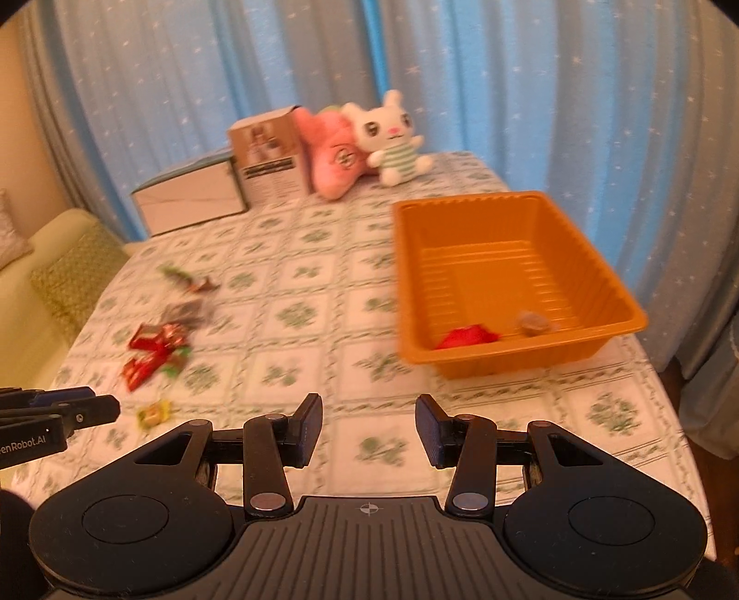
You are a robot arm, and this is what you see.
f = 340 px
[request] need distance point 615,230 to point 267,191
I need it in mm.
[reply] 966 mm
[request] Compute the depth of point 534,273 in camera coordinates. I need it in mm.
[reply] 386 mm
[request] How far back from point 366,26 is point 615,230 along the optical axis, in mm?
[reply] 244 mm
